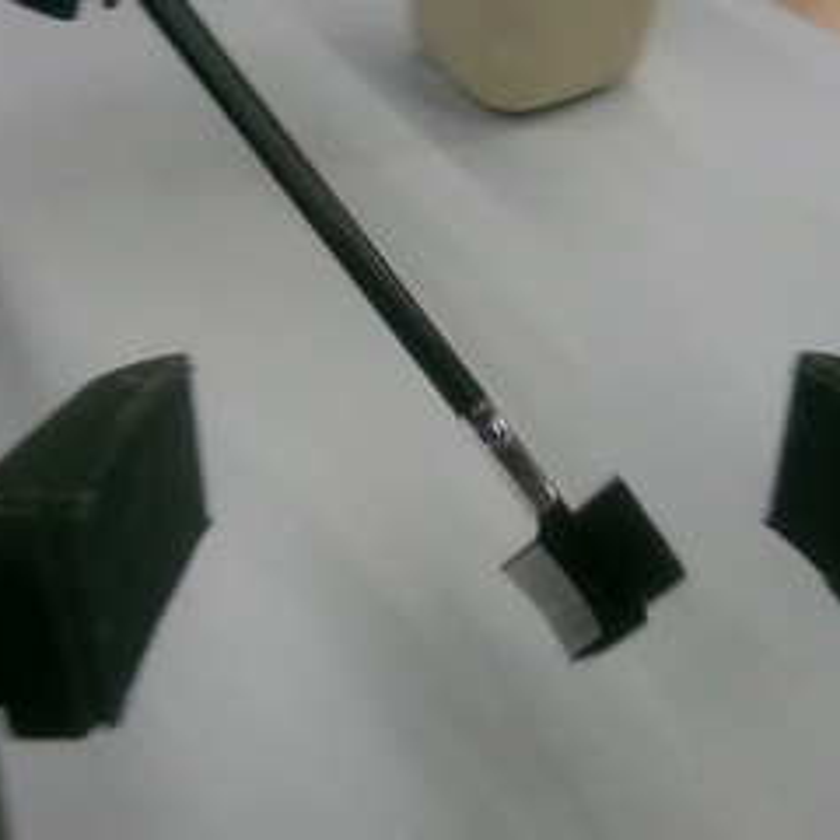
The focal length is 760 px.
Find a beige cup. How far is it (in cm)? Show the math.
Location: (526, 54)
Endpoints: (432, 56), (638, 56)
Apparent size = 638 − 432 = 206 px
Physical size ≈ 8.3 cm
Distance from the camera = focal length × physical size / apparent size = 760 × 8.3 / 206 = 30.6 cm
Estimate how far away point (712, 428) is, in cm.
21.7
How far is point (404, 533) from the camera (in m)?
0.194
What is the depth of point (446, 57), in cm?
30.7
